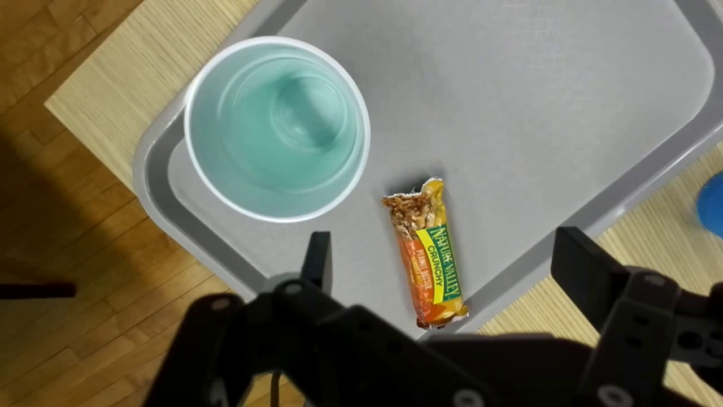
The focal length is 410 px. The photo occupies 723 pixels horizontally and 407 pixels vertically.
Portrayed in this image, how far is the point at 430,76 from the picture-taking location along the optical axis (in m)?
0.311

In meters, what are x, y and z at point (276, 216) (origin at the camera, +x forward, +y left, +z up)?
(0.217, 0.047, -0.009)

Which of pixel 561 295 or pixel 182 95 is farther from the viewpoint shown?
pixel 561 295

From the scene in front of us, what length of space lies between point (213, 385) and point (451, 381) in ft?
0.152

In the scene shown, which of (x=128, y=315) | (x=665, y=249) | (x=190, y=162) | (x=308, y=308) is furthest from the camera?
(x=128, y=315)

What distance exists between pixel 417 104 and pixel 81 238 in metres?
1.179

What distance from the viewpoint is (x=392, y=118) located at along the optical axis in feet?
1.051

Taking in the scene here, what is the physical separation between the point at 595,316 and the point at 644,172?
249 millimetres

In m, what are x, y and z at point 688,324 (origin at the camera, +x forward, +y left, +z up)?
(0.106, -0.083, -0.032)

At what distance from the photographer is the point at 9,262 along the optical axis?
3.816 feet

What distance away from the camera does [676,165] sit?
12.43 inches

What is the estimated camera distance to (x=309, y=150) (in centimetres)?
32.4

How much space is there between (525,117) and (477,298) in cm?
15.8

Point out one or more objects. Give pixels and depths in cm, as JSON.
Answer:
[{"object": "green cup", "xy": [277, 130], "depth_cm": 32.0}, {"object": "granola bar", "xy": [425, 265], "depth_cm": 32.6}, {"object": "grey tray", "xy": [508, 112], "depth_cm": 31.9}]

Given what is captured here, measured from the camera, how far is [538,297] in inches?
14.54

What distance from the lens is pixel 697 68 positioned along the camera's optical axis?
30.9 cm

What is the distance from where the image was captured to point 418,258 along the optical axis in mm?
325

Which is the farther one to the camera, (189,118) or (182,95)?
(182,95)
